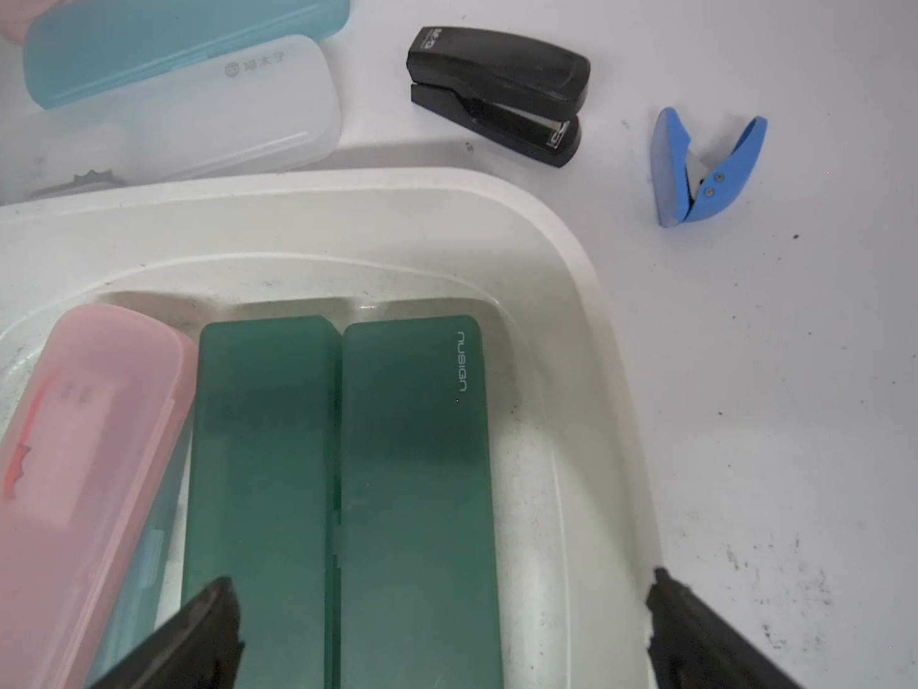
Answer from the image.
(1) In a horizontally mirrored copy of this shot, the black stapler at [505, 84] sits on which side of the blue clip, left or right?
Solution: right
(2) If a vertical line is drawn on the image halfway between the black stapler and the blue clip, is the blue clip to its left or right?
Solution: right
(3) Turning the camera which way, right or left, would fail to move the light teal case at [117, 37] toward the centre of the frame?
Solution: right
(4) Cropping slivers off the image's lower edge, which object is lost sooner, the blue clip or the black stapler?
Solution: the blue clip
